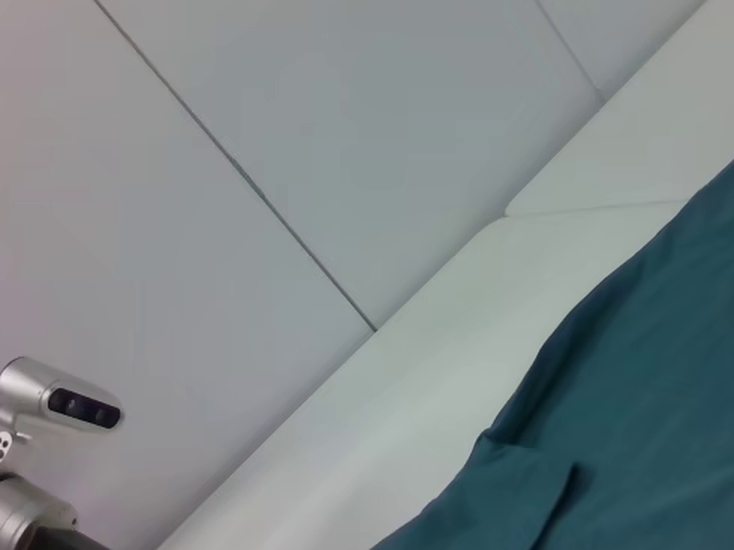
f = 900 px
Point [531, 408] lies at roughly 57.3 centimetres from the camera.
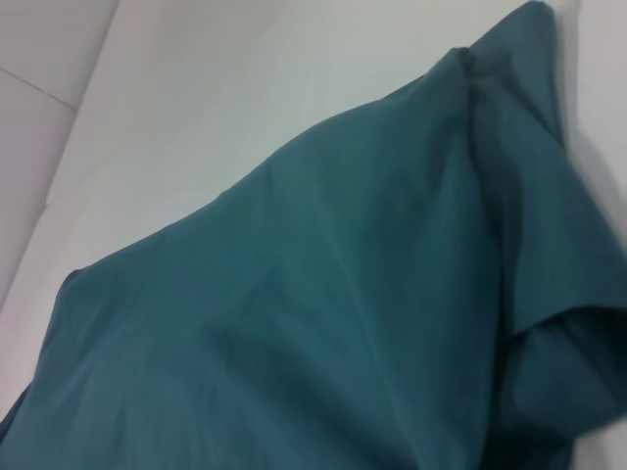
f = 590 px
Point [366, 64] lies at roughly 38.2 centimetres from the camera.
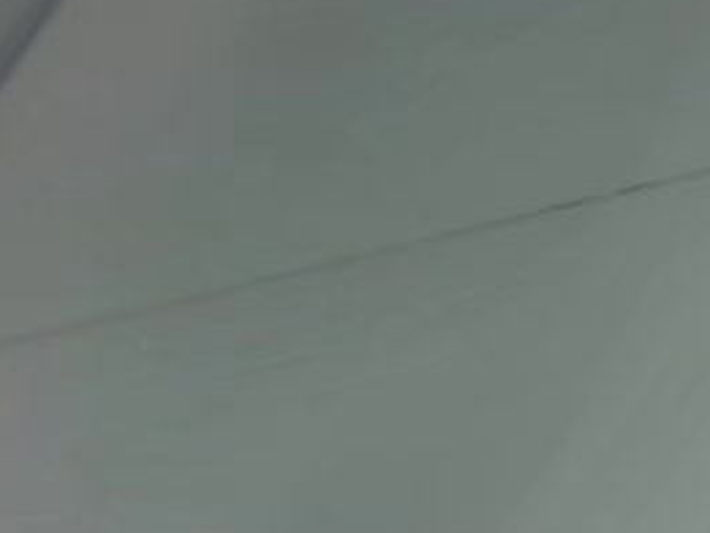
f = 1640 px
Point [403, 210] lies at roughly 59.9 centimetres from the camera.
